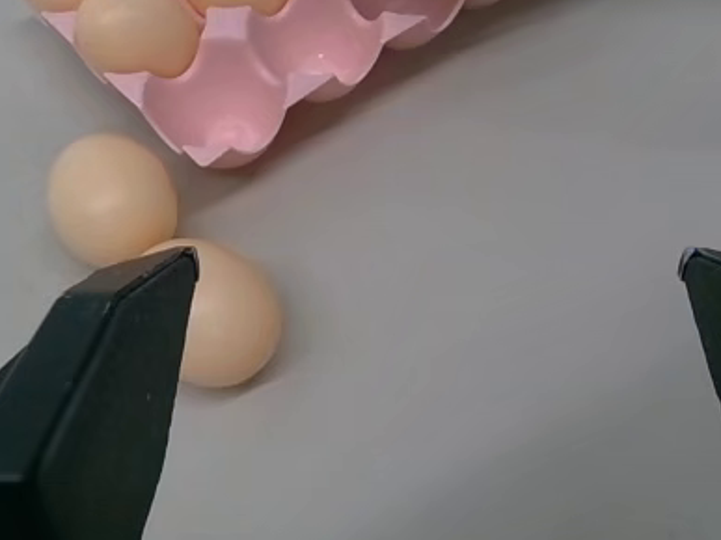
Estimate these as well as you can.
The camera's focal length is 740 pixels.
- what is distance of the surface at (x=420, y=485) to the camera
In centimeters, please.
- I'd estimate 19.7cm.
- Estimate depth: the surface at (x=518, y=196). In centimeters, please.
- The depth is 25.5cm.
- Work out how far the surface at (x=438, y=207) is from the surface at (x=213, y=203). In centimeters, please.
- Straight line: 8.0cm.
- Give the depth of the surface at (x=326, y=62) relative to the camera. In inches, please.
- Looks like 10.8in.
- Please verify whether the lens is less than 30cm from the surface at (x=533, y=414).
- Yes.
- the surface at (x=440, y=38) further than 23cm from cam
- Yes.
